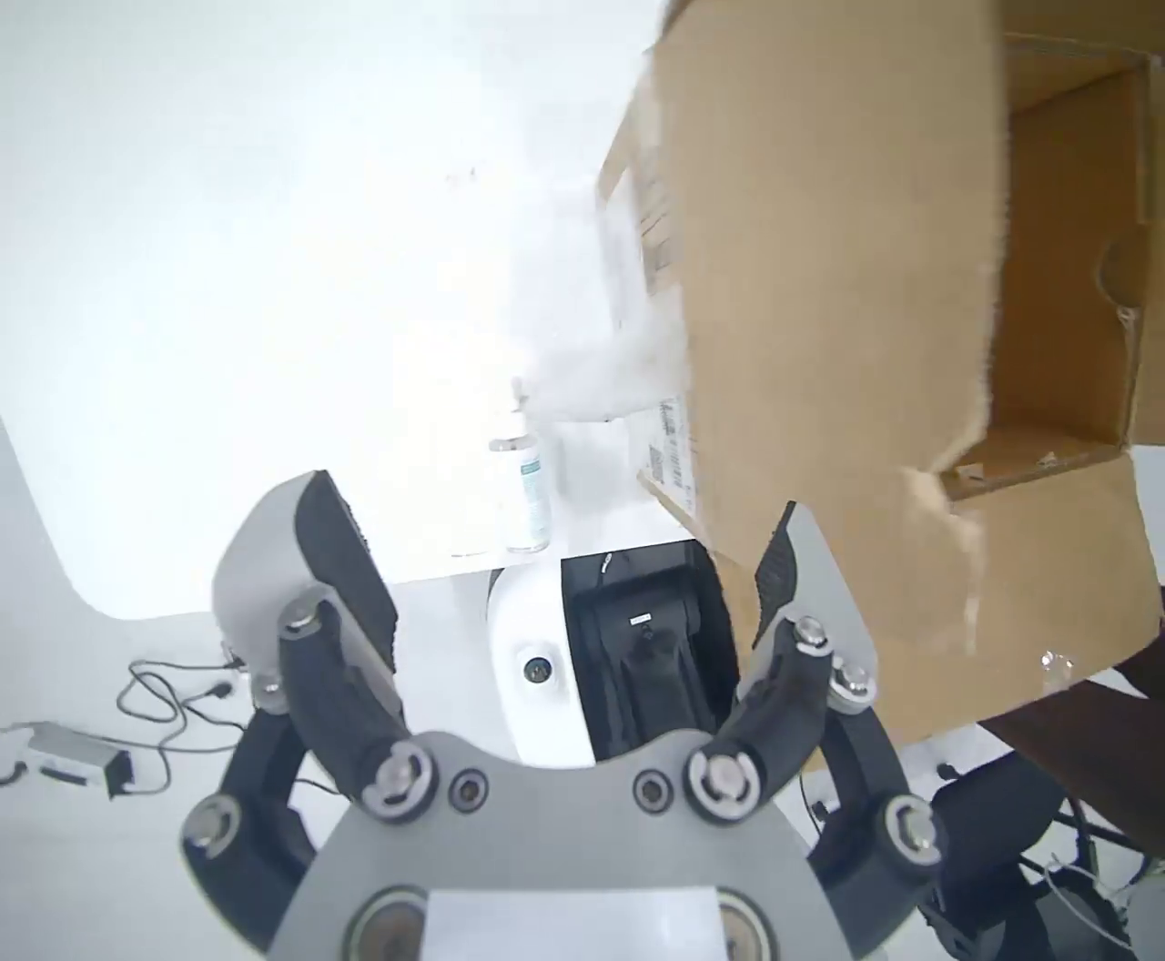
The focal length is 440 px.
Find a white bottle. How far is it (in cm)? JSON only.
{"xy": [523, 501], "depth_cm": 34.7}
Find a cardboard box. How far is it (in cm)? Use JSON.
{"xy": [896, 218], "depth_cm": 10.9}
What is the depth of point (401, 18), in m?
0.276
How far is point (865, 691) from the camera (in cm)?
7.6
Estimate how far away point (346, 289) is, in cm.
32.3
